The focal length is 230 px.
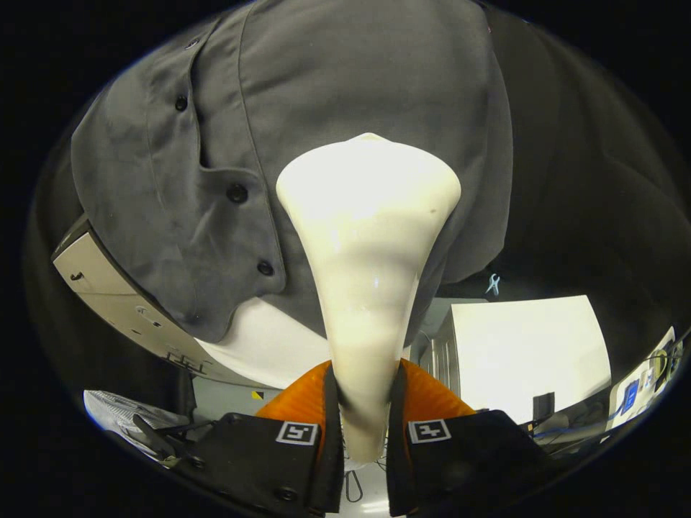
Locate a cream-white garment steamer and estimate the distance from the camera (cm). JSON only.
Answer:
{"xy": [366, 237], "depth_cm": 11.8}

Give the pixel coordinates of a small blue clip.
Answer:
(493, 283)

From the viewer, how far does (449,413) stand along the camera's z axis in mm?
64

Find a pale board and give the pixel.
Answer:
(116, 295)

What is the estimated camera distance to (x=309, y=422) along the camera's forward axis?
6.7 cm

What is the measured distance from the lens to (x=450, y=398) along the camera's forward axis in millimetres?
76

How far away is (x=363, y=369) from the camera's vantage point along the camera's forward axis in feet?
0.342

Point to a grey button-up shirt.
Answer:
(346, 79)

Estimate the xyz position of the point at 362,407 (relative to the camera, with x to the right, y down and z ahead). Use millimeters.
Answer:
(7, 90, 98)

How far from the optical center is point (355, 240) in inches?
4.69

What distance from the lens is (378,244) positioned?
118 mm

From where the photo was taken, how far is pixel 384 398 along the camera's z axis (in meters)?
0.100

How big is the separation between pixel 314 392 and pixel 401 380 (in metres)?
0.044

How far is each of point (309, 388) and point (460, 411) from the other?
0.071 m

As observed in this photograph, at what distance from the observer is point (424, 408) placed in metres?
0.072

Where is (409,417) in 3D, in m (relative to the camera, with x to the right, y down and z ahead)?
(0.023, 0.071, 0.067)
